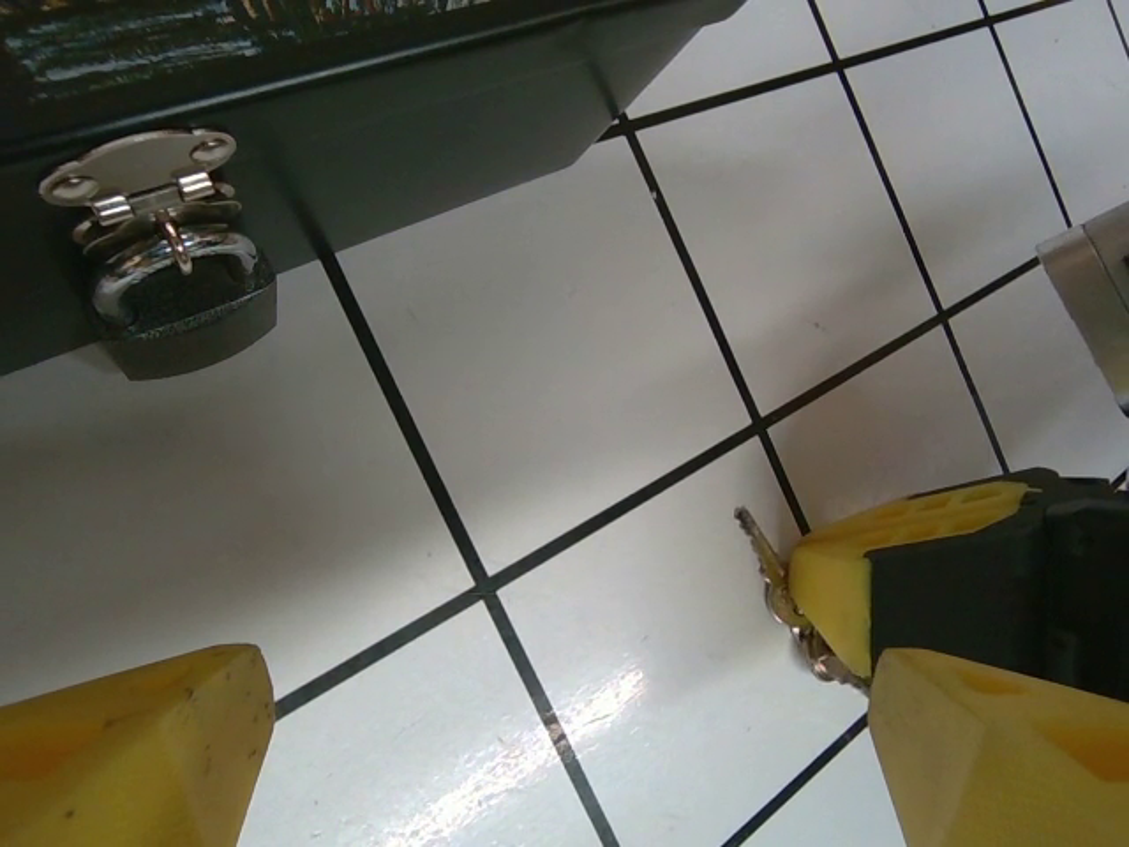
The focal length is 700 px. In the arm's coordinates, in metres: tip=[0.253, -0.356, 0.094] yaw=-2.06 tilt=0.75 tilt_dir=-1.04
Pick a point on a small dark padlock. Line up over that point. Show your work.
Small dark padlock: at (182, 295)
Where the gripper would land: (416, 619)
Offset right in the image: about -0.053 m
Offset up in the image: about 0.061 m
Image right, in the arm's axes = (cos(yaw), sin(yaw)) = (cos(-2.06), sin(-2.06)) = (-0.470, -0.883)
Image up, in the arm's axes = (-sin(yaw), cos(yaw)) = (0.883, -0.470)
Move = offset right * image right + offset up * image up = -0.053 * (-0.470, -0.883) + 0.061 * (0.883, -0.470) = (0.079, 0.018) m
New position = tip + move = (0.253, -0.356) + (0.079, 0.018) = (0.332, -0.338) m
Length of the move = sqrt(0.079^2 + 0.018^2) = 0.081 m
Already lined up (within 0.02 m)? 0.081 >= 0.02, so no
